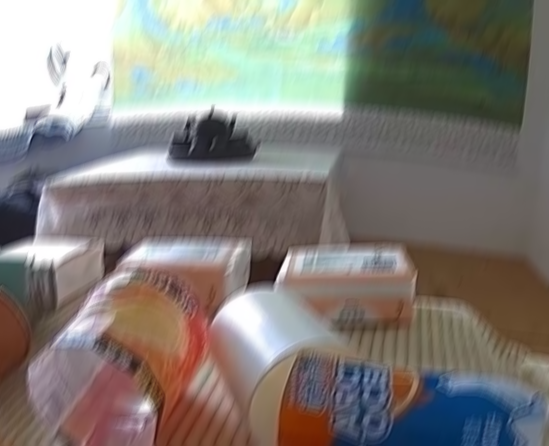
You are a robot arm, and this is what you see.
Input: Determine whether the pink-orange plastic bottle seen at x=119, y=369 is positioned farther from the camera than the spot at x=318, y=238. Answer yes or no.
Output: No
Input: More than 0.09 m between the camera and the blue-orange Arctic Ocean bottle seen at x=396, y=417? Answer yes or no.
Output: Yes
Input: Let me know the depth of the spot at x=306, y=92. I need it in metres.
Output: 1.77
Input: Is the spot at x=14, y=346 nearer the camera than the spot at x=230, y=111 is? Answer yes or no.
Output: Yes
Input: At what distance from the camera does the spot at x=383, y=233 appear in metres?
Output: 1.85
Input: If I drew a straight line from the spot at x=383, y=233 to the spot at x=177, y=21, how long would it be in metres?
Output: 1.11
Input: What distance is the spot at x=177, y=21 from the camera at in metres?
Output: 1.78
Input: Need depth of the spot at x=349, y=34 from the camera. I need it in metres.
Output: 1.69
